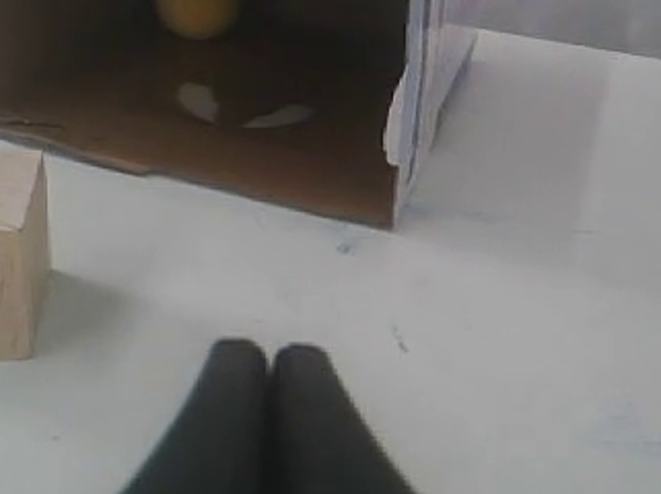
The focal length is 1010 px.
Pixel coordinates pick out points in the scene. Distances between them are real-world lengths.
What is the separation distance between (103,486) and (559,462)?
155mm

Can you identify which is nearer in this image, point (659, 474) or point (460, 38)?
point (659, 474)

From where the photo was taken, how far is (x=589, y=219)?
501 millimetres

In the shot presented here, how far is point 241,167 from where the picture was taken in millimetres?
504

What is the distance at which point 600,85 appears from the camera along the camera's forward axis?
2.084 feet

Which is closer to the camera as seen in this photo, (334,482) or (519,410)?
(334,482)

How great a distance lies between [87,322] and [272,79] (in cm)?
23.2

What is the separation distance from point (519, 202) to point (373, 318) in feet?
0.410

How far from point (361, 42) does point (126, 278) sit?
279 mm

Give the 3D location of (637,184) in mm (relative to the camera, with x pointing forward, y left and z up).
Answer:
(533, -157, 33)

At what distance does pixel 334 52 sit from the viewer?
63.1cm

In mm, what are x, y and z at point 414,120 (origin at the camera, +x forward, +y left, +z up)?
(462, -39, 58)

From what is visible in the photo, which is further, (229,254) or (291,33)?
(291,33)

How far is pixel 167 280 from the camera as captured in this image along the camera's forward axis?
435 millimetres

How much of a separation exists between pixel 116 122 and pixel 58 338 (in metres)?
0.169

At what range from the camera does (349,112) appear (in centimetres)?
56.1

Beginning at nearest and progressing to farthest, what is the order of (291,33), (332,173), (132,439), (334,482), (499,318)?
(334,482), (132,439), (499,318), (332,173), (291,33)

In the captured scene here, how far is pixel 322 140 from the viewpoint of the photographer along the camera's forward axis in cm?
53.2

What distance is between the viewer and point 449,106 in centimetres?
60.1

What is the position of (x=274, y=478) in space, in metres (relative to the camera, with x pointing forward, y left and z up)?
(0.095, 0.005, -0.021)

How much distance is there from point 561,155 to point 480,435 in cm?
22.6

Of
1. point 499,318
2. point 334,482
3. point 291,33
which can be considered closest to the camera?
point 334,482

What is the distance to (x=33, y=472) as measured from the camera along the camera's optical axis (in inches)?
13.46
